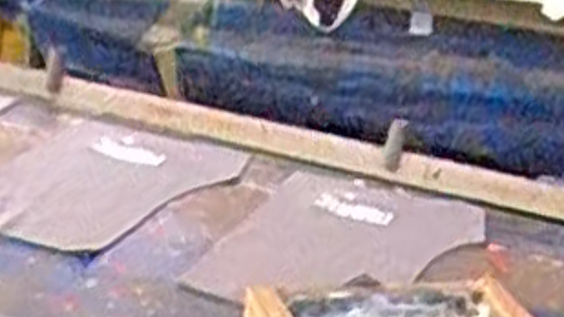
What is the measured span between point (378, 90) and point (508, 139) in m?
0.242

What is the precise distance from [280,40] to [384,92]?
0.207 m

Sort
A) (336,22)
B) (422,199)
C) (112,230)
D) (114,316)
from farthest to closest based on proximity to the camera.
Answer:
(336,22)
(422,199)
(112,230)
(114,316)

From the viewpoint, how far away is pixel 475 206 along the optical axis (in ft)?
4.246

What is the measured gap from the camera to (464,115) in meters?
2.028

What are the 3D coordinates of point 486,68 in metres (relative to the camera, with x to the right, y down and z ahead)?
(0.352, -0.155, 1.985)

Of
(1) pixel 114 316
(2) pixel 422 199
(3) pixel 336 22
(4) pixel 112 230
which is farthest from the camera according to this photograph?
(3) pixel 336 22

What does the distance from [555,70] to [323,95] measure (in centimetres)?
40.2

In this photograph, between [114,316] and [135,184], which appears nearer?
[114,316]

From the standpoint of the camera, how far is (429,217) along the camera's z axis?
1261 millimetres

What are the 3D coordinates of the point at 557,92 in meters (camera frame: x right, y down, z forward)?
(0.467, -0.112, 1.960)

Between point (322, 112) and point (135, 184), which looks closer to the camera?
point (135, 184)

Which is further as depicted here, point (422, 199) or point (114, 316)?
point (422, 199)

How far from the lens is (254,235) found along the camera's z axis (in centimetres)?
111.9

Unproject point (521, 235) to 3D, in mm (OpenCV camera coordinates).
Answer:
(261, 85, 1256)

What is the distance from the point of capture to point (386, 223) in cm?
123.1

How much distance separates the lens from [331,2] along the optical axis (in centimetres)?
196.6

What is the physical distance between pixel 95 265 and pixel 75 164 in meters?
0.225

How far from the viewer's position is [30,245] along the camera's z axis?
1.077 meters

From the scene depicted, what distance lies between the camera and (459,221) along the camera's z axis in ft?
4.126

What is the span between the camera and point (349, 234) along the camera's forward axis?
1165 mm

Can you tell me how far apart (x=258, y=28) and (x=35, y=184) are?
905 millimetres

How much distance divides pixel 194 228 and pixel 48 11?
1081 mm
